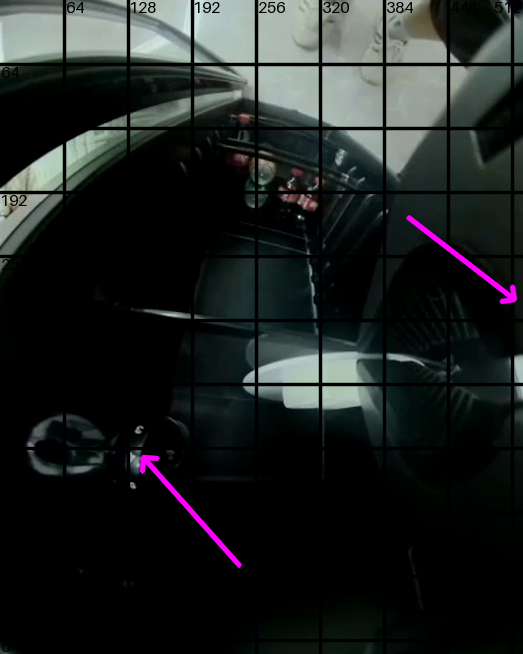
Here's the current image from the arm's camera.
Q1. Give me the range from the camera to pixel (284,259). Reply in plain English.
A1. The depth is 54.8 cm.

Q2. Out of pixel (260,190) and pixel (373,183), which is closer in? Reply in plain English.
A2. Pixel (373,183) is nearer the lens.

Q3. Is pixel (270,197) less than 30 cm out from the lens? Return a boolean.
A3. false

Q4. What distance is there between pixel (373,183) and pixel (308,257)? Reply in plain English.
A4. Close to 27.0 cm.

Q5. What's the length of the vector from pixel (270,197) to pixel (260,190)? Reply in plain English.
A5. About 8.1 cm, straight-line.

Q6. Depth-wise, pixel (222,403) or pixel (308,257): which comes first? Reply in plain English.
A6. Pixel (222,403).

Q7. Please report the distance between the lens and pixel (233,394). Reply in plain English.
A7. It's 35.2 cm away.

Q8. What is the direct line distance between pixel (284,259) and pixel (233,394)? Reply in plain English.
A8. Around 38.3 cm.

